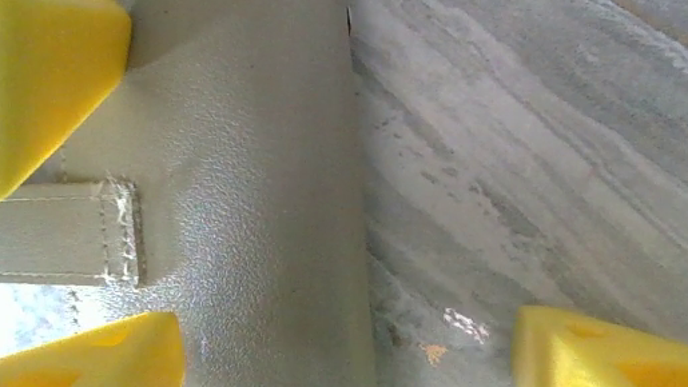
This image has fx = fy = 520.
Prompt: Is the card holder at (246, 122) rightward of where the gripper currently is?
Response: no

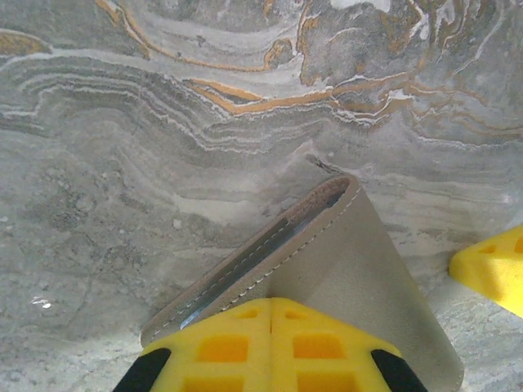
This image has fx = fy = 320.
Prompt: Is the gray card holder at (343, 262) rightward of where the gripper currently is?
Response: yes

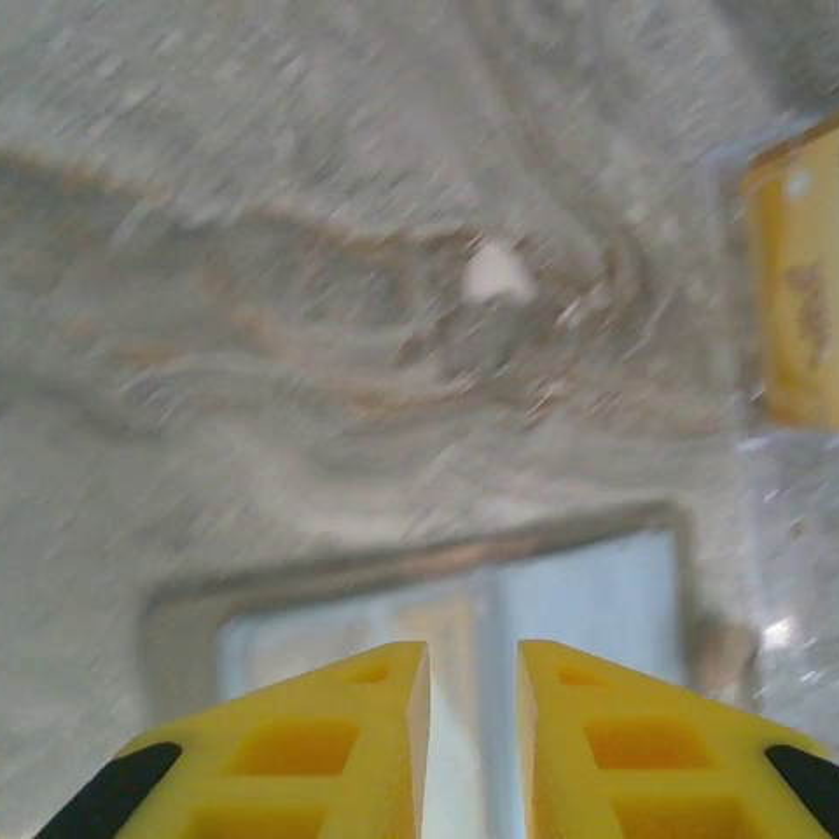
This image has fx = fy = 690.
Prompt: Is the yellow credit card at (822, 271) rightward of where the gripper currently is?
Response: yes

